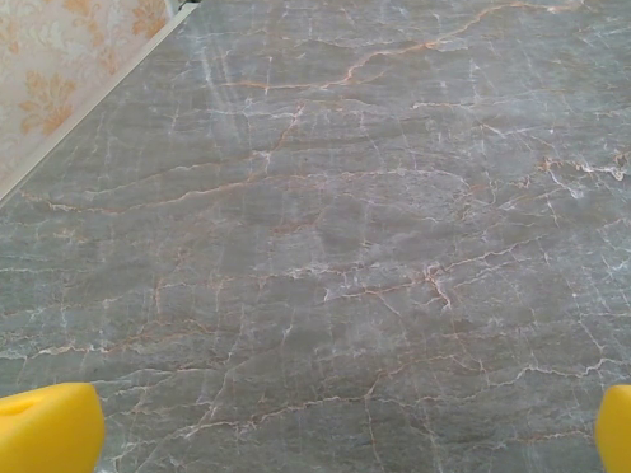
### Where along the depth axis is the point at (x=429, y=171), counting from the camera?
Depth: 24.5 cm.

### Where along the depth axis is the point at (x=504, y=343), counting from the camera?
Depth: 18.2 cm.

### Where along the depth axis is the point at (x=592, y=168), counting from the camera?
Depth: 23.3 cm.

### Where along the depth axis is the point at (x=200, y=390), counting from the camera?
Depth: 18.6 cm.

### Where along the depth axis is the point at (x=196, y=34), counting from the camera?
Depth: 36.4 cm.

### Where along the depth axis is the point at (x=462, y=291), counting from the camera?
Depth: 19.9 cm.

